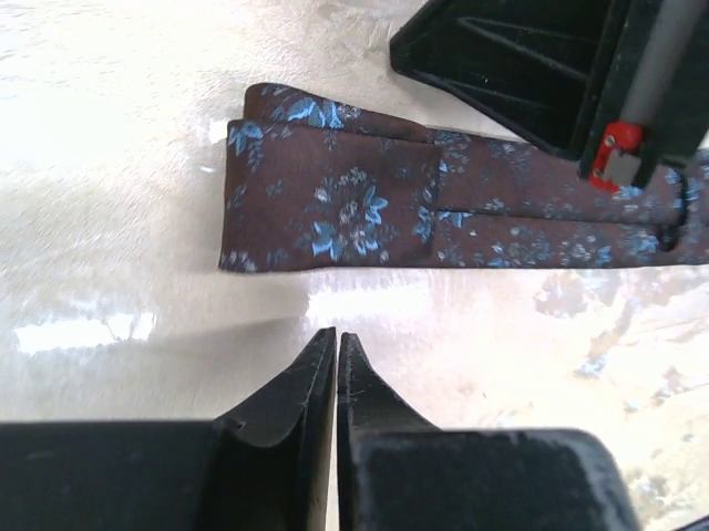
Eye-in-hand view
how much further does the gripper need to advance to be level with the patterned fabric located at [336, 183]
1.0 in
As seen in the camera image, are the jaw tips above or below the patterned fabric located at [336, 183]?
below
